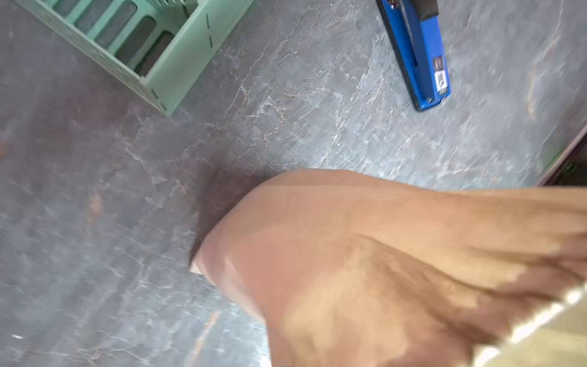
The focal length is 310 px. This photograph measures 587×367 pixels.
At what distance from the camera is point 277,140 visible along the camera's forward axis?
366 mm

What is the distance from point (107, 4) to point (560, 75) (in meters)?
0.589

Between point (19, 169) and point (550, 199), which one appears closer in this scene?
point (550, 199)

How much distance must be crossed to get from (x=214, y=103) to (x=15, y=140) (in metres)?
0.201

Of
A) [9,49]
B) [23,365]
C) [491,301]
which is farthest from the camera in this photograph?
[9,49]

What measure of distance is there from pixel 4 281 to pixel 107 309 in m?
0.100

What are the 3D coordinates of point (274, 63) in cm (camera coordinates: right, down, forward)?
(-2.2, -13.0, 37.2)

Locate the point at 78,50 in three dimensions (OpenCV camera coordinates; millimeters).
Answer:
(-225, -128, 334)

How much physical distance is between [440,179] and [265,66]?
10.13 inches

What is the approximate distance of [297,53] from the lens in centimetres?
37.9

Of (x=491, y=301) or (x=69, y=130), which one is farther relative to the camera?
(x=69, y=130)

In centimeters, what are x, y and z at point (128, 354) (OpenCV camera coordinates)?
(-17.7, 17.2, 31.9)

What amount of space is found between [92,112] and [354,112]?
0.959ft

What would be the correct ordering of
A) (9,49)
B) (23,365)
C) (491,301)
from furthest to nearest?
1. (9,49)
2. (23,365)
3. (491,301)

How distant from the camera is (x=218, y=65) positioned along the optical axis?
1.181 feet

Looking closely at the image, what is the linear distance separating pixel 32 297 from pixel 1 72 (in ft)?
0.702

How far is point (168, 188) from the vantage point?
340mm

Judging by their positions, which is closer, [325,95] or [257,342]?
[257,342]

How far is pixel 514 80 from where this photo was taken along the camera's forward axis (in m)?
0.433

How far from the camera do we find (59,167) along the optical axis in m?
0.322

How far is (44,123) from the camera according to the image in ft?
1.060

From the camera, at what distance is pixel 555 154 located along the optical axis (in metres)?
0.437

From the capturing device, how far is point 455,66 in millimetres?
417
